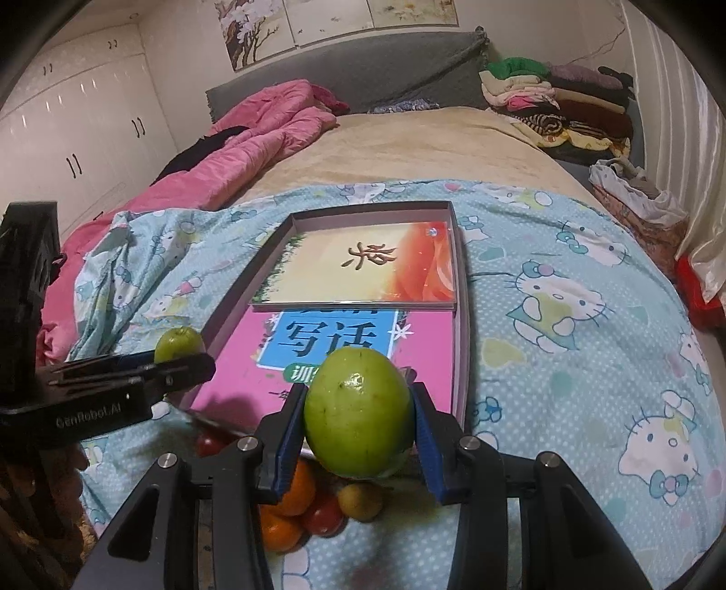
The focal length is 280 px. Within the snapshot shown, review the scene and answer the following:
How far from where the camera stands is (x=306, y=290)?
0.894 feet

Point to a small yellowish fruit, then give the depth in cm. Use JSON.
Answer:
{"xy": [361, 499], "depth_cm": 13.9}

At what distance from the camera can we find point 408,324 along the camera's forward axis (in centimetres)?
22.8

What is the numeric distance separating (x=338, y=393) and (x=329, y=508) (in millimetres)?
101

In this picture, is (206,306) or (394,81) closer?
(206,306)

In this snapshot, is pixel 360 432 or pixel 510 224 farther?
pixel 510 224

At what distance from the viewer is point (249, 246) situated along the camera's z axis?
381mm

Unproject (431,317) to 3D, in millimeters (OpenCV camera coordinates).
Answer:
(60, 0, 228)

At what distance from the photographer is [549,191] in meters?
0.345

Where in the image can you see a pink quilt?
[254,136]

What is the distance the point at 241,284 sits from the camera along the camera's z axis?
0.284 metres

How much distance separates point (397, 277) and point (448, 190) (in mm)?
228

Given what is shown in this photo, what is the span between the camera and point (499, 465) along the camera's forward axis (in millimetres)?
62

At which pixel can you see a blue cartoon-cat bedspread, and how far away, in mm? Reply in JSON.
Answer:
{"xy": [567, 318], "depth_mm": 193}

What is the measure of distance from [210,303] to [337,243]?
172 mm

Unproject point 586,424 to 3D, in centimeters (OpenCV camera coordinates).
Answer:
(15.7, 7.3, 13.4)

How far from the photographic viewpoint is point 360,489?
144 millimetres

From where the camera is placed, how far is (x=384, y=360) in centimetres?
10.4

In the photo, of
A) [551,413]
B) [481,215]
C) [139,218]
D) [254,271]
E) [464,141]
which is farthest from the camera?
[464,141]

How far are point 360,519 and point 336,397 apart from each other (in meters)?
0.103
